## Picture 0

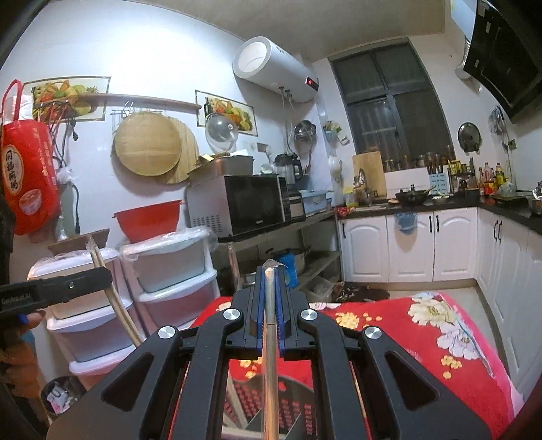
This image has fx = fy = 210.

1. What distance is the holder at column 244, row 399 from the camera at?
221 mm
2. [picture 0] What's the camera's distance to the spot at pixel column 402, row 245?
1412 mm
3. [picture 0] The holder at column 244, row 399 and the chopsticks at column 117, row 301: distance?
234 mm
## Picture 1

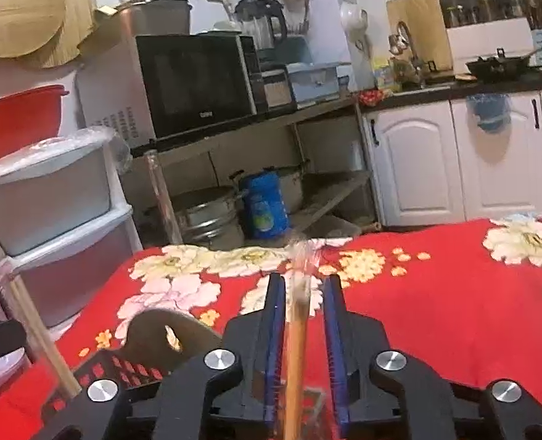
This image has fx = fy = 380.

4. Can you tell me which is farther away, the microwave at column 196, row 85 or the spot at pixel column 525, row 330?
the microwave at column 196, row 85
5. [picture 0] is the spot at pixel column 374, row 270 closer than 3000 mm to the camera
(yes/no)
yes
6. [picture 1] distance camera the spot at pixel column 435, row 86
1614 mm
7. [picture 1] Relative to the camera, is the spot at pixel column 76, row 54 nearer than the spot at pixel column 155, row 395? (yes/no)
no
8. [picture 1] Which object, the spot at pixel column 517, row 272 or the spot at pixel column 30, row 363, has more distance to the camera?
the spot at pixel column 30, row 363
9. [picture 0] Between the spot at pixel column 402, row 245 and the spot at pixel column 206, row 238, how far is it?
1448 mm
